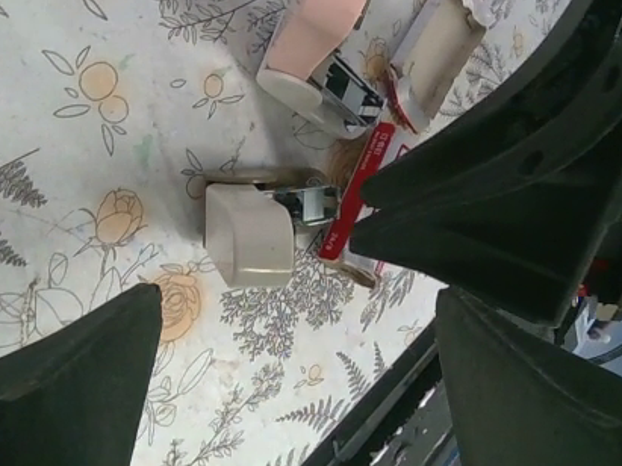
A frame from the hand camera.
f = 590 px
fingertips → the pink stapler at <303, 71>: 8.6 centimeters
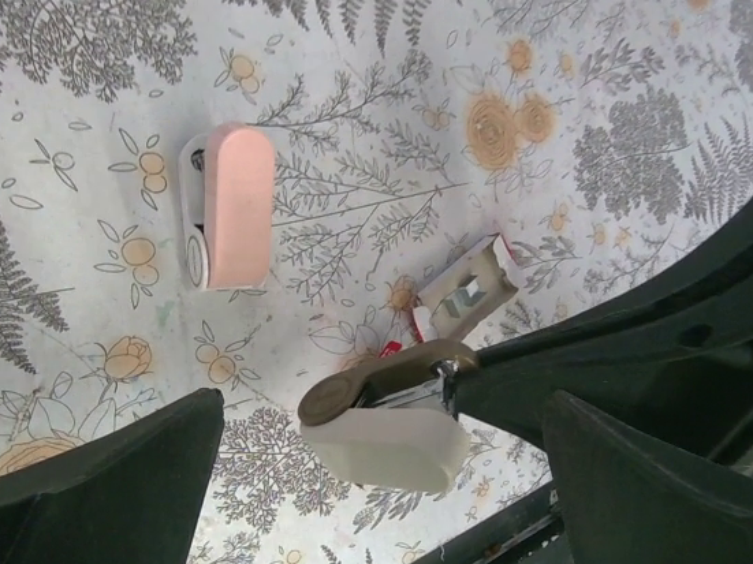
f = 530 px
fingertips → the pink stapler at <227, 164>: 10.3 centimeters
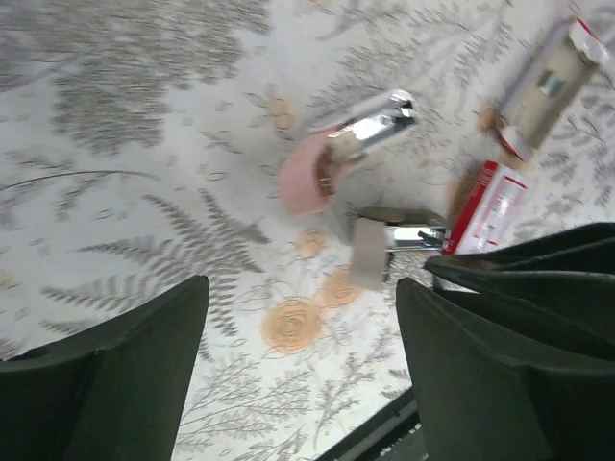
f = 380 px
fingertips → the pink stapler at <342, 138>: 8.1 centimeters
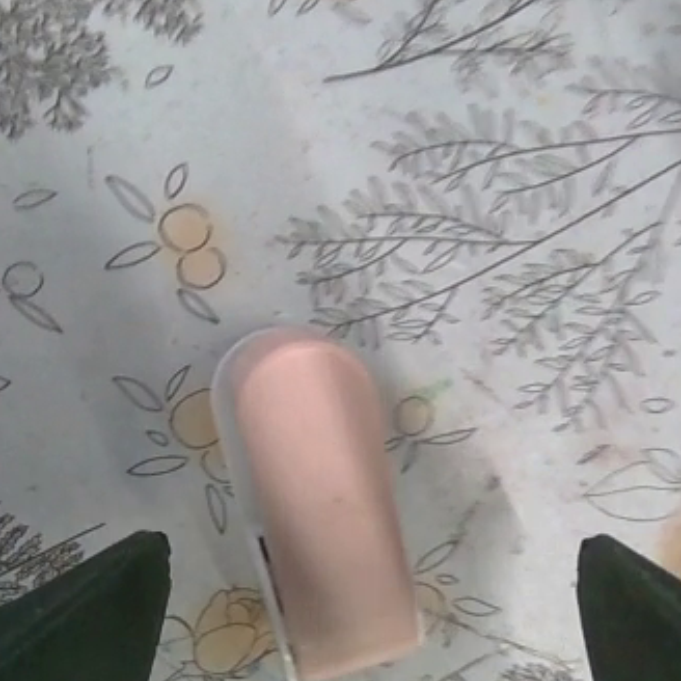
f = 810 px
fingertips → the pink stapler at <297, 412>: 3.7 centimeters
